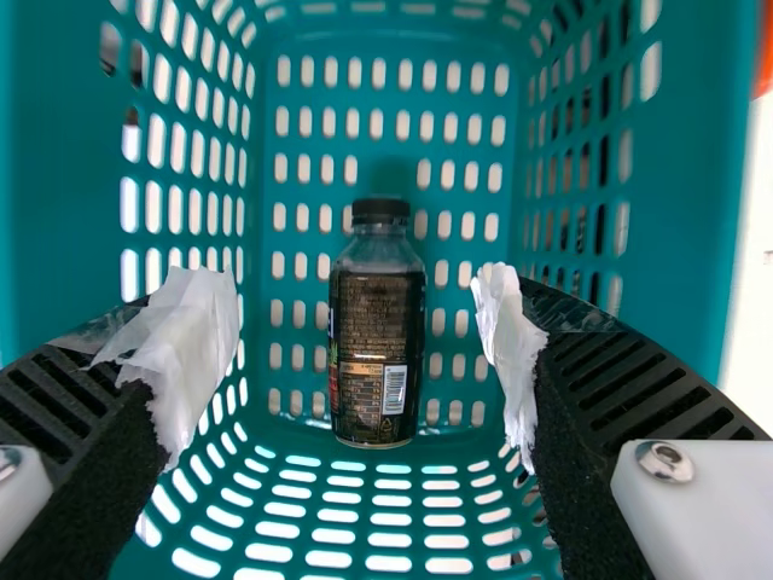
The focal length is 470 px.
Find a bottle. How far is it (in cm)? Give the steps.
Location: (377, 349)
Edge pixels: (377, 198), (377, 447)
Span in the image = 447 - 198 = 249 px
Physical span ≈ 16.3 cm
Distance = focal length × physical span / span in the image = 470 × 16.3 / 249 = 30.8 cm
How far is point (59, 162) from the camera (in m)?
0.18
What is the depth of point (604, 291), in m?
0.22
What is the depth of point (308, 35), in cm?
33.4
